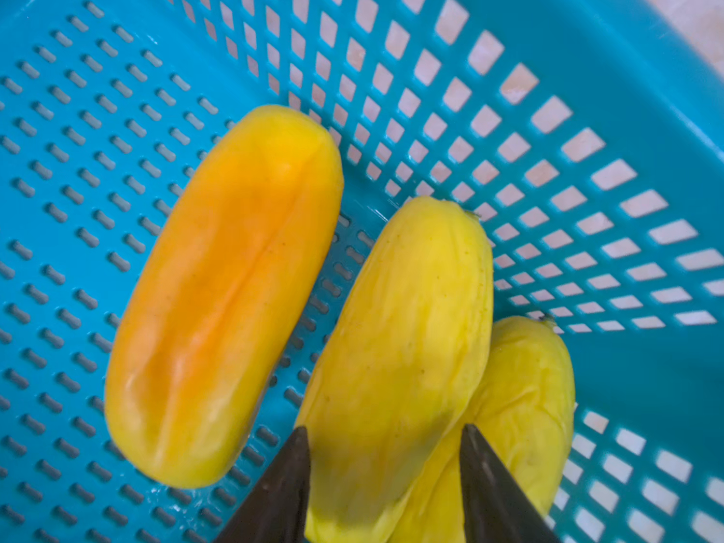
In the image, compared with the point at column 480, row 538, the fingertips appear higher.
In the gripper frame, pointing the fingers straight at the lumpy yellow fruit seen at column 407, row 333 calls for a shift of 0.8 centimetres right and 2.4 centimetres up.
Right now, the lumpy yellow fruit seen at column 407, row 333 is 3.0 centimetres from the gripper tips.
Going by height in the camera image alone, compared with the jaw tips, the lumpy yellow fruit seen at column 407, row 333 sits higher.
